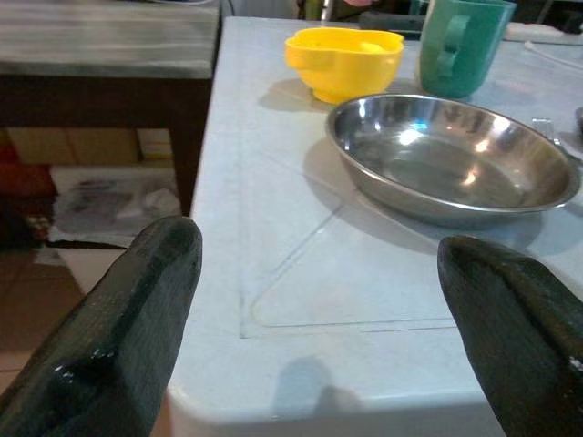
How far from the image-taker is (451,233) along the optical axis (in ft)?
0.712

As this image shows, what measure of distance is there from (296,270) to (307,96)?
235 millimetres

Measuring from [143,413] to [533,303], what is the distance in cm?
7.3

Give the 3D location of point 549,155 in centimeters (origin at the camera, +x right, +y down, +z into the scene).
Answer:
(17.0, -4.3, 24.5)

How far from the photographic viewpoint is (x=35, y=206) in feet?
3.445

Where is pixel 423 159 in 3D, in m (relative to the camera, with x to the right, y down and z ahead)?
(0.096, -0.044, 0.277)

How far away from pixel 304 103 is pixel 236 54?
189mm

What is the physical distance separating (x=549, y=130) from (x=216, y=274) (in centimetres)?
32.1

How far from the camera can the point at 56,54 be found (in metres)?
0.441

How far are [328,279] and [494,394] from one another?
0.366 feet

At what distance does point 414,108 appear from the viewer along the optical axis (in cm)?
30.2

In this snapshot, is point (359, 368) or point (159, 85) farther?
point (159, 85)

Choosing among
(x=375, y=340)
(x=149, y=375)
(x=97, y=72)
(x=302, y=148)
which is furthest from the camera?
(x=97, y=72)

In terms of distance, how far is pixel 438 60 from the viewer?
0.379m

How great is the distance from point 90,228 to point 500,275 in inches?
36.97

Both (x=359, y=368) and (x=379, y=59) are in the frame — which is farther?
(x=379, y=59)

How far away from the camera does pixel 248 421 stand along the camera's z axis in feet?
0.416

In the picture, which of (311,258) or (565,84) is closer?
(311,258)

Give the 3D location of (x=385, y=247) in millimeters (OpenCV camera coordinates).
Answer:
(50, 16, 205)

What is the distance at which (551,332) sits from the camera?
0.199 ft

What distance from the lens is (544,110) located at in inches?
15.41

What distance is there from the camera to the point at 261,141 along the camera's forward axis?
0.964ft

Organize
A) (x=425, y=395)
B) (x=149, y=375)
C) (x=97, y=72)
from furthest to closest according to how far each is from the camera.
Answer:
(x=97, y=72), (x=425, y=395), (x=149, y=375)
